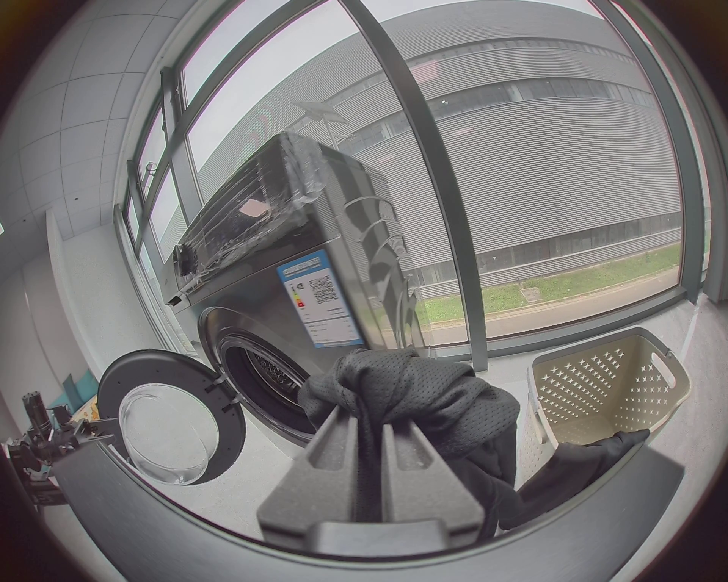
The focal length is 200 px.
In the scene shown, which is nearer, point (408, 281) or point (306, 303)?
point (306, 303)

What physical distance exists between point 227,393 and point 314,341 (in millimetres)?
445

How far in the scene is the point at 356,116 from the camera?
63.6 centimetres

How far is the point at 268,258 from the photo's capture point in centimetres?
20.9

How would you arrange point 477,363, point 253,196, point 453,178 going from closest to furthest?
point 253,196 → point 453,178 → point 477,363

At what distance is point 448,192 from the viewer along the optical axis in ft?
1.823

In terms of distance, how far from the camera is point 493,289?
2.521 ft

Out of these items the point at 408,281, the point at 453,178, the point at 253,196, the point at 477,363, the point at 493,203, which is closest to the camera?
the point at 253,196

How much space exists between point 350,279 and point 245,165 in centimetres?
17.7

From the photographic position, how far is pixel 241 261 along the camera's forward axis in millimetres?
225

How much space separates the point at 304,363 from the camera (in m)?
0.278

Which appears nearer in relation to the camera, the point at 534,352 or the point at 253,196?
the point at 253,196

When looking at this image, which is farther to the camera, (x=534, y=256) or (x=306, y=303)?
(x=534, y=256)

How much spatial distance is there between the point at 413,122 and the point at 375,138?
0.645 ft

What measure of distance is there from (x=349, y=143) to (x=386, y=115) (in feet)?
0.618

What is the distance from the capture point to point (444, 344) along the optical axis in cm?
92.5

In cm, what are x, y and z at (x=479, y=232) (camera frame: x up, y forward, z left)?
(23.3, 70.1, -45.9)

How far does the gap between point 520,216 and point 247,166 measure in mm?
872

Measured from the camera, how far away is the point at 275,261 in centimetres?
20.7

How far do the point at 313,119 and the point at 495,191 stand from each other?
817 millimetres

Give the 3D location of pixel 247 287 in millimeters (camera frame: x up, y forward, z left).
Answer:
(4, 242, 158)

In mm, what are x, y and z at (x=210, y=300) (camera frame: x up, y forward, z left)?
(-17, 296, 274)

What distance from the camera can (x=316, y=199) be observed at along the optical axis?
6.91 inches
